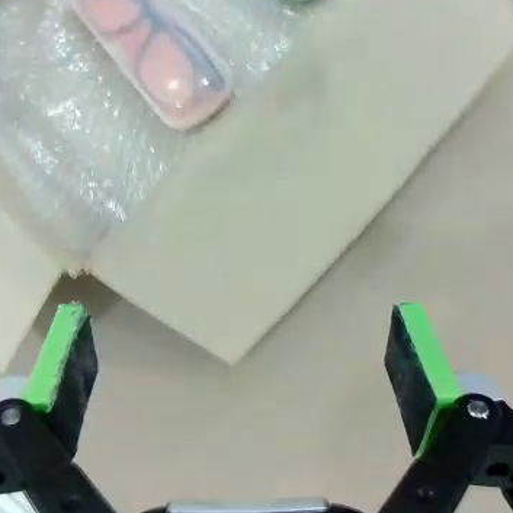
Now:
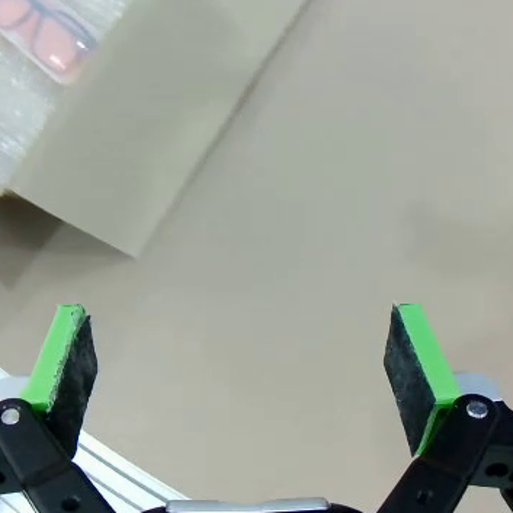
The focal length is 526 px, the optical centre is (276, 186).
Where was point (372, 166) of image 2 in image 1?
[444, 257]
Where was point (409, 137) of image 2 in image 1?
[489, 233]
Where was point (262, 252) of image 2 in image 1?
[302, 327]
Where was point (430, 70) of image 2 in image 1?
out of view
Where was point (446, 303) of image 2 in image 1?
hidden
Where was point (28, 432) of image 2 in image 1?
on the gripper
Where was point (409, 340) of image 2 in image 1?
on the gripper
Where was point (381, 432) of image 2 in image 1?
out of view
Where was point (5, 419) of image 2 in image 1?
on the gripper
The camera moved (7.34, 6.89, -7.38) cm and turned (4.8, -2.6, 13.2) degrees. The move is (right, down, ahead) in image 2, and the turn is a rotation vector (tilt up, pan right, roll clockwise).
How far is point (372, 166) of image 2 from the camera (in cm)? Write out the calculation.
Same point in image 1: (444, 257)
Lens distortion: too large to triangulate
Depth by eye ≈ 44.1 cm
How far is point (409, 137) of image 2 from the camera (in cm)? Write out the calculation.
Same point in image 1: (489, 233)
Lens distortion: too large to triangulate
Depth by eye ≈ 44.4 cm
